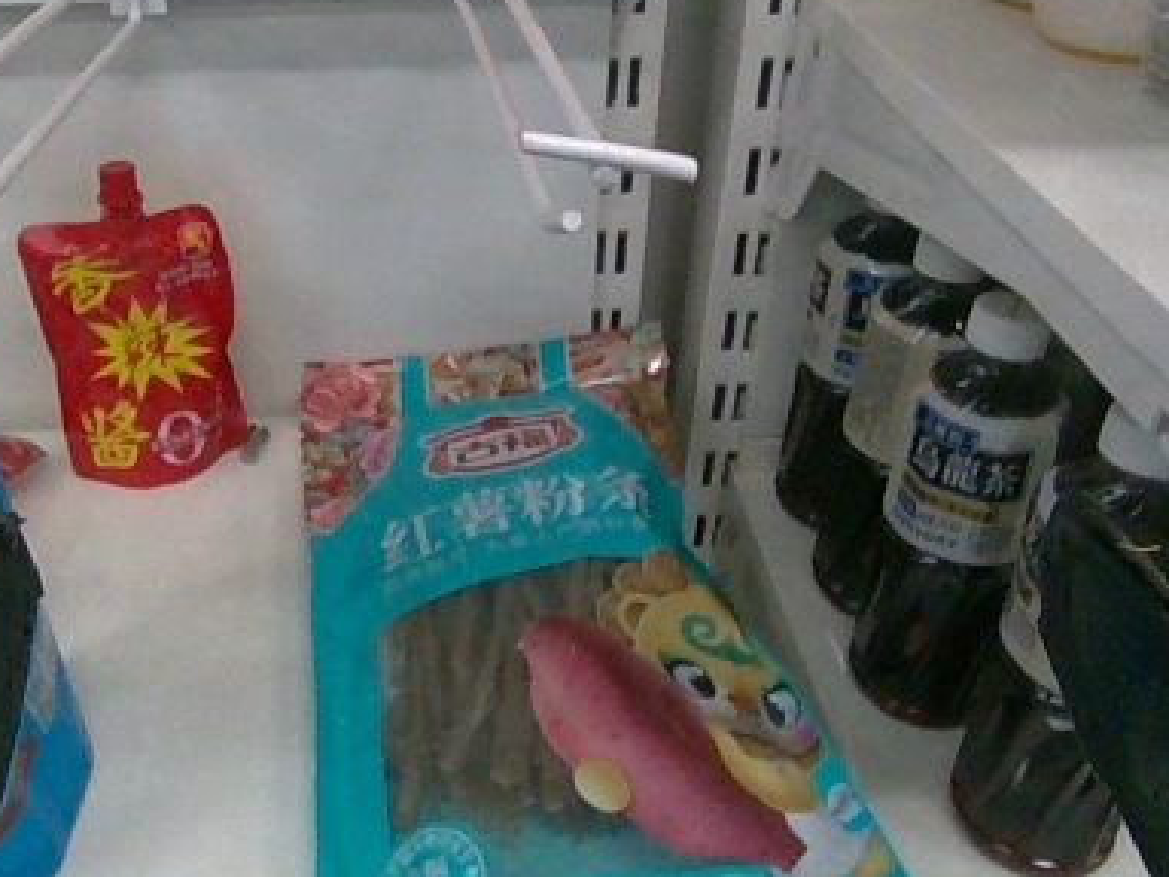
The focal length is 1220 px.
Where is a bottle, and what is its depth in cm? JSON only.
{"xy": [978, 452], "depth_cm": 48.6}
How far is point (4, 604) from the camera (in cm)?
9.3
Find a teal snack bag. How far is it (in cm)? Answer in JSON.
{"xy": [586, 796], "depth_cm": 41.5}
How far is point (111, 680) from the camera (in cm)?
52.3
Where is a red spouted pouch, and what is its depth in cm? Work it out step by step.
Location: (132, 287)
Endpoints: (51, 344), (231, 300)
Span in pixels = sqrt((231 - 51)**2 + (344 - 300)**2) = 185 px
Physical span ~ 9.1 cm
Distance from the camera = focal length * physical span / span in pixels = 1220 * 9.1 / 185 = 60.0 cm
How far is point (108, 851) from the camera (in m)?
0.45
